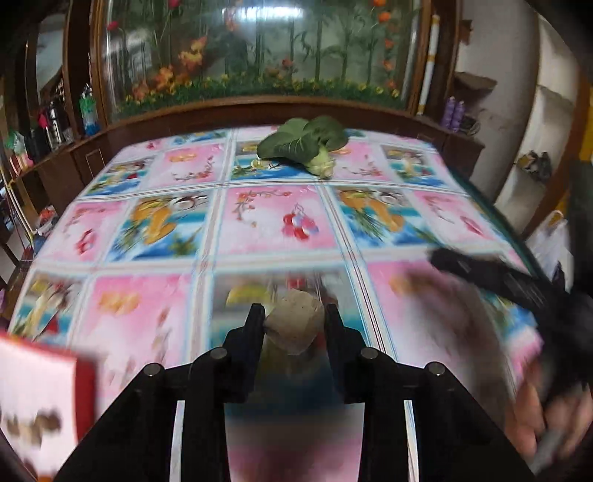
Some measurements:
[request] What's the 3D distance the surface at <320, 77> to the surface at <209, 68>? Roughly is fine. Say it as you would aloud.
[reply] fifty-nine centimetres
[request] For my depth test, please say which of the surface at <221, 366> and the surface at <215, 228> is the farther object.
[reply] the surface at <215, 228>
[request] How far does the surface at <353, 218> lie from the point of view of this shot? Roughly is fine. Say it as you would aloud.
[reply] twenty-seven centimetres
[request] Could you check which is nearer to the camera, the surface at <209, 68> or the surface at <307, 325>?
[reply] the surface at <307, 325>
